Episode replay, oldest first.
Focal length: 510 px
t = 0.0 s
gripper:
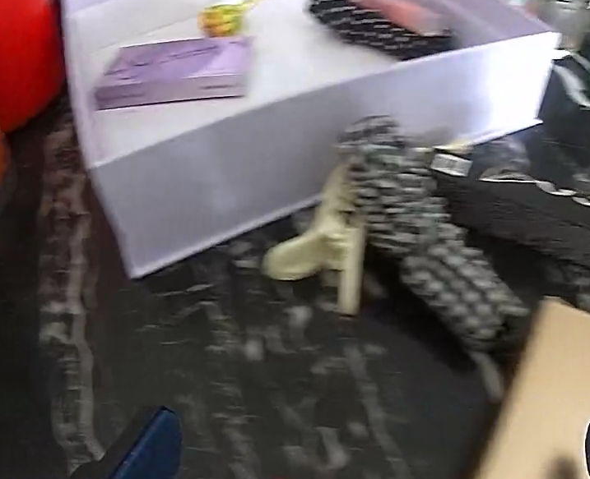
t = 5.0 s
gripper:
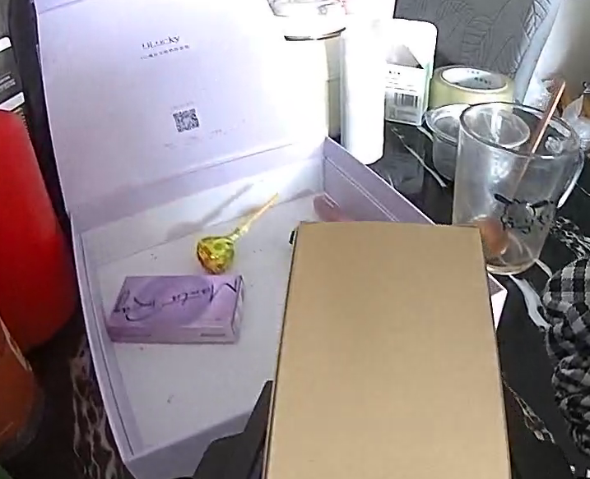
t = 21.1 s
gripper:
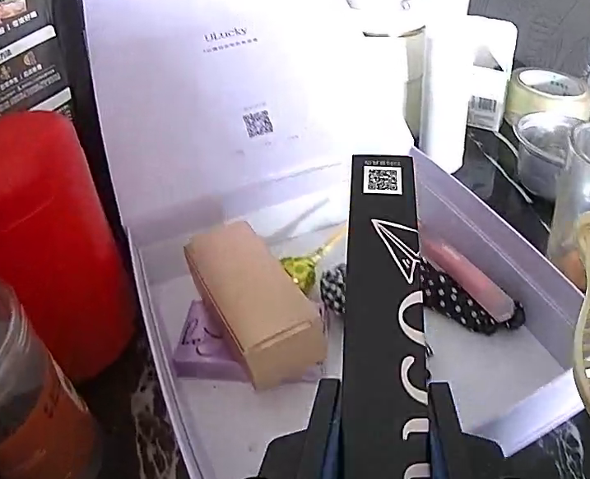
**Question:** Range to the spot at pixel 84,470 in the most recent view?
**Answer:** 24.0 cm.

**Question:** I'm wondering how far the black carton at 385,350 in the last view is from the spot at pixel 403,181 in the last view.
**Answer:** 5.4 cm.

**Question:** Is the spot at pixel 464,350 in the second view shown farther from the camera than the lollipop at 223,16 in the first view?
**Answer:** No.

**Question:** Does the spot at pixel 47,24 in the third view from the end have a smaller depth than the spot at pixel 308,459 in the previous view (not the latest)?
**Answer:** No.

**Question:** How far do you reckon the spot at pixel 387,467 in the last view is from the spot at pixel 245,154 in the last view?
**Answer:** 28.7 cm.

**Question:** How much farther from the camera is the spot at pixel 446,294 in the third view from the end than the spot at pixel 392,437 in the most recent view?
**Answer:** 6.9 cm.

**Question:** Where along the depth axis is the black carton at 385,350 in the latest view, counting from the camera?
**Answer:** 10.9 cm.

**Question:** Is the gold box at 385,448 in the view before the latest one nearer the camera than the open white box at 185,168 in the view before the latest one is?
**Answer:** Yes.

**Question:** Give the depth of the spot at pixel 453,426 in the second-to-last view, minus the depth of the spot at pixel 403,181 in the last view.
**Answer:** -5.8 cm.

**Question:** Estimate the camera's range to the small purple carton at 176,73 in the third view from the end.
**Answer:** 27.0 cm.

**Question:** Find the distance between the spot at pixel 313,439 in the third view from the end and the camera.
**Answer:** 15.6 cm.

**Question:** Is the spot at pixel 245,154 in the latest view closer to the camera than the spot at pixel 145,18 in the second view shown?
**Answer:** Yes.

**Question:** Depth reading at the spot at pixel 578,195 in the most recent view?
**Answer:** 27.3 cm.

